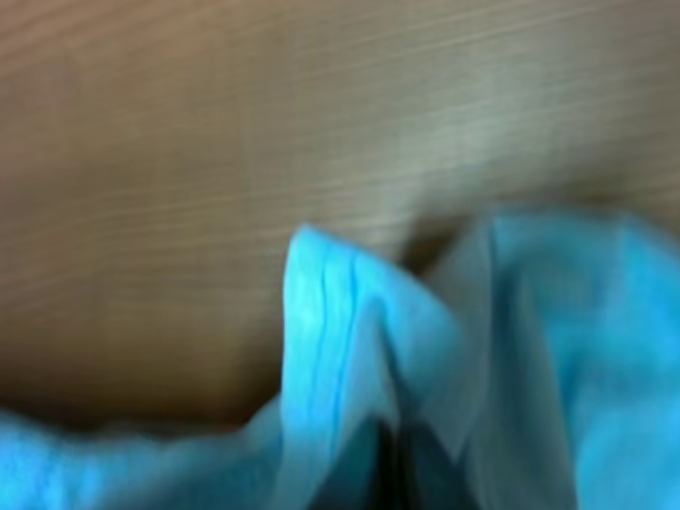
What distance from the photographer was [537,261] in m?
0.178

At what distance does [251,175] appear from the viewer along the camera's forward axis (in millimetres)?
216

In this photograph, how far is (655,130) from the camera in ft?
0.554

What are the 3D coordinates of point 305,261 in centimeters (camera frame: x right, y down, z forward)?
(-1.2, 0.2, 20.4)

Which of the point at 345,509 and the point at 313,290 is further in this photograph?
the point at 313,290

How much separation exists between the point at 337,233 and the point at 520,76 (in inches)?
3.38

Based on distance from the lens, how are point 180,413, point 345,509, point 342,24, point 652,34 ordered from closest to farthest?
point 345,509
point 652,34
point 342,24
point 180,413

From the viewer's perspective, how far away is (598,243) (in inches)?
6.85

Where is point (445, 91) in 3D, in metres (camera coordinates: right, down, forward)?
(0.037, -0.058, 0.189)

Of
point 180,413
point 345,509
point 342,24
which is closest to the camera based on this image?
point 345,509

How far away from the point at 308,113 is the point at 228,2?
5.4 cm

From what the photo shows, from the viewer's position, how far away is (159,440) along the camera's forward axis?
0.237 metres

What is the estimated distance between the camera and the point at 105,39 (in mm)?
230

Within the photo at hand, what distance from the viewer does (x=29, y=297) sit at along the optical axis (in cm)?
25.5

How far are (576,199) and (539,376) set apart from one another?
0.061 metres

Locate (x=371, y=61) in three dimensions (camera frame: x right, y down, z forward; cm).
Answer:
(1.2, -7.0, 19.7)

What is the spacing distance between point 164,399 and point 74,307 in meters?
0.057

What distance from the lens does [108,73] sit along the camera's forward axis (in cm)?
23.1

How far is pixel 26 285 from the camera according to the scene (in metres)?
0.255

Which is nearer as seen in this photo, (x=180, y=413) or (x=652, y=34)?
(x=652, y=34)

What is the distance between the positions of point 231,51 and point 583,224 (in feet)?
0.477

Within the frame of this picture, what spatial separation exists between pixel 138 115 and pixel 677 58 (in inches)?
7.88

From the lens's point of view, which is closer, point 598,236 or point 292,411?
point 598,236
